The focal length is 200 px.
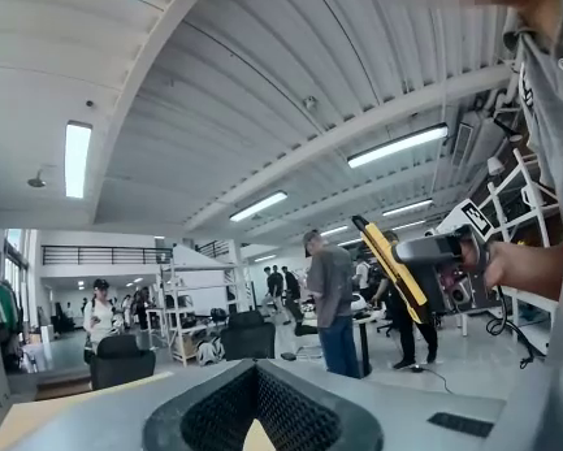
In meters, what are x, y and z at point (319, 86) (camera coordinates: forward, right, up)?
(1.787, 0.392, 1.357)

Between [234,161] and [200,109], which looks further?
[234,161]

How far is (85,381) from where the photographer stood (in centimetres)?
146.1

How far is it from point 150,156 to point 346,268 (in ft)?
8.12

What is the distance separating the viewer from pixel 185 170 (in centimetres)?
253.3

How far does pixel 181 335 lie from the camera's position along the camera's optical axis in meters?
2.89

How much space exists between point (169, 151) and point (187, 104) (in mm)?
714

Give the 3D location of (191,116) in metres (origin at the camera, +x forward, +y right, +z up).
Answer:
(1.768, -0.848, 1.125)

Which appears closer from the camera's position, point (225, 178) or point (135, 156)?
point (135, 156)

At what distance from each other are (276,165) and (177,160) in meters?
1.35

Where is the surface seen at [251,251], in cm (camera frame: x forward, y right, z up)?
(530.3, -81.0, -70.2)

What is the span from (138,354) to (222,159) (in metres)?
2.39

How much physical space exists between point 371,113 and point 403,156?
1546 mm

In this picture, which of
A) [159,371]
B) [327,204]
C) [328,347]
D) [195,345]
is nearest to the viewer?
[328,347]

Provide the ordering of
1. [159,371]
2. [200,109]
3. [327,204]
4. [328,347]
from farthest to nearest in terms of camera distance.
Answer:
[327,204] > [159,371] > [200,109] > [328,347]

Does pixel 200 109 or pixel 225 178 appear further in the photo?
pixel 225 178

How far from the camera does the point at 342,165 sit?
10.817 ft

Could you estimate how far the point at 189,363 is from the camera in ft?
9.27

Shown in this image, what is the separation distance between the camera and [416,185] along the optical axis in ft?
14.47

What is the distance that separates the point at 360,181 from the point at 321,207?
1.07m

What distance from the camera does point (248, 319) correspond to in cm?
177.2

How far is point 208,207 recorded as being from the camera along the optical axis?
371.2 centimetres

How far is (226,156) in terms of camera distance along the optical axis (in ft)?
8.27
